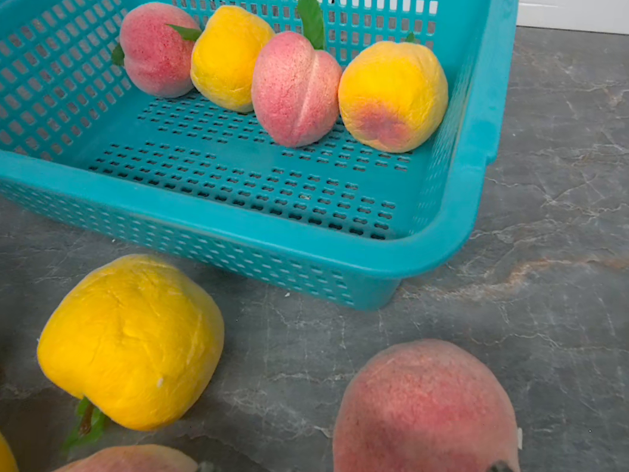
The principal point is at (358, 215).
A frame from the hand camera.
Tell me the coordinates of the pink peach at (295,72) in the camera's frame of reference, where the axes are x forward, y left, z up, in cm.
(27.4, 3.9, 9.0)
